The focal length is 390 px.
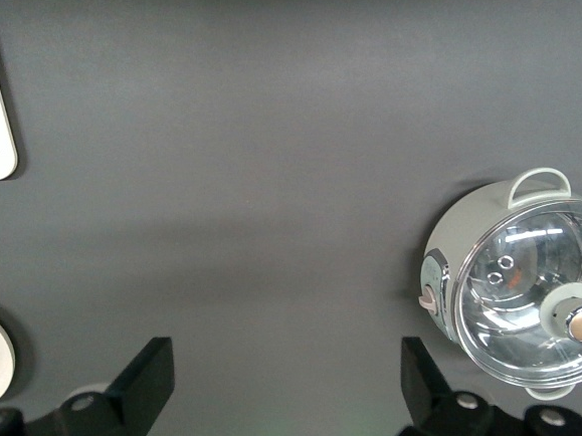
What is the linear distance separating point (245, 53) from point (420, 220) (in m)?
0.336

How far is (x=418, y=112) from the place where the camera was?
52.2cm

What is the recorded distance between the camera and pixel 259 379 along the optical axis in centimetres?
64.0

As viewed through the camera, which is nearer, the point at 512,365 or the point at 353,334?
the point at 512,365

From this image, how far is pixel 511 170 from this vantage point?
1.765 ft

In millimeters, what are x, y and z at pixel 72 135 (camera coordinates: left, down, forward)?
(302, -115, 545)

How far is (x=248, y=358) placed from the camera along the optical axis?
63.1cm

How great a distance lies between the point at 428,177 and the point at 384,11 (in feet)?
0.748

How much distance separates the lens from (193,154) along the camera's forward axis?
1.795 feet

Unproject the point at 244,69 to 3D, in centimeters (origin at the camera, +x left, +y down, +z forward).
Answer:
(6.1, -19.7, 51.5)

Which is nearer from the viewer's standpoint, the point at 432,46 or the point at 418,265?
the point at 432,46

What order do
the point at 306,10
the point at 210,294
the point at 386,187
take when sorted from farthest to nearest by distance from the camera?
the point at 210,294
the point at 386,187
the point at 306,10

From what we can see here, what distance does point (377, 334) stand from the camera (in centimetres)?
61.3

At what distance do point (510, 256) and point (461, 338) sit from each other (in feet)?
0.377

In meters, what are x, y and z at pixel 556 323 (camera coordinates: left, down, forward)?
(-0.293, 0.117, 0.416)

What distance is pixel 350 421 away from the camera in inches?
25.88

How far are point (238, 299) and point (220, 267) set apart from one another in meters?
0.059

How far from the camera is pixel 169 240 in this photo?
1.909ft

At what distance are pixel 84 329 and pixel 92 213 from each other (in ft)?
0.634

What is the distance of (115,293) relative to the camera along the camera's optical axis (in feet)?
1.994

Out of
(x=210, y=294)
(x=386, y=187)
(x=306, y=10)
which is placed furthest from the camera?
(x=210, y=294)

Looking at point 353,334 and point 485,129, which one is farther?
point 353,334

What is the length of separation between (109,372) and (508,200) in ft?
2.124
